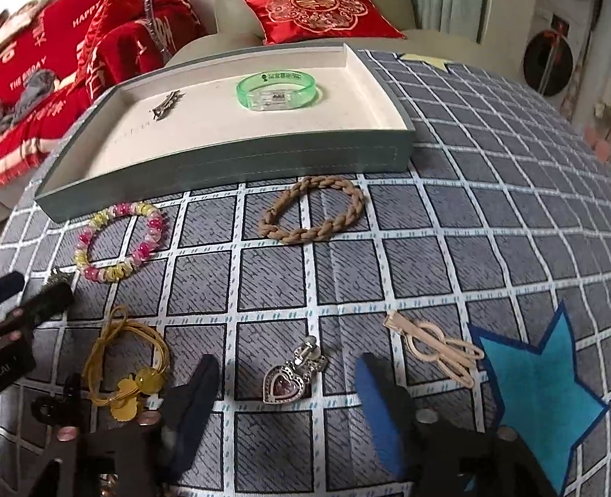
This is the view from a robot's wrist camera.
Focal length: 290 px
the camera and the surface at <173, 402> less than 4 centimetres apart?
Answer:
no
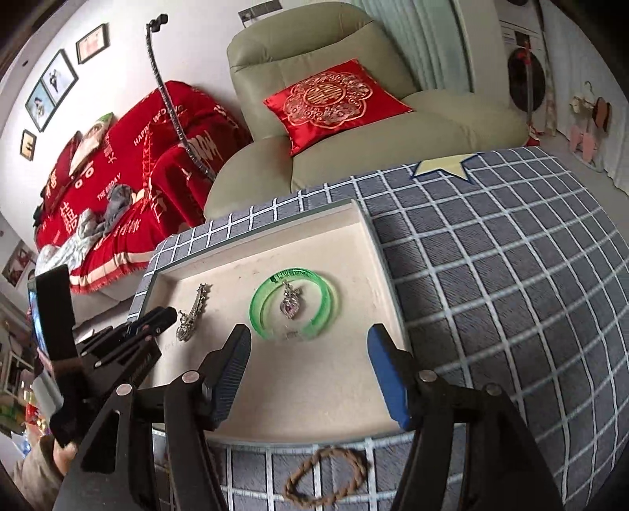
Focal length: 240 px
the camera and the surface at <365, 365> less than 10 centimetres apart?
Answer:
no
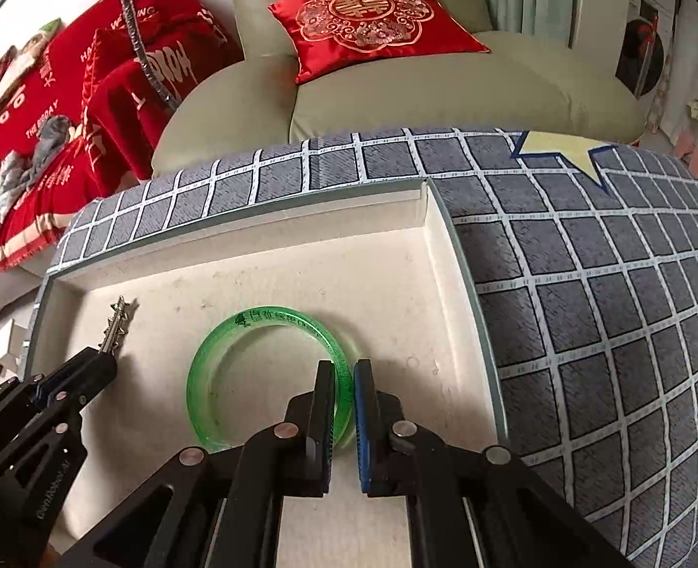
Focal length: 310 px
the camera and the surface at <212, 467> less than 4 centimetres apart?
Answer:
no
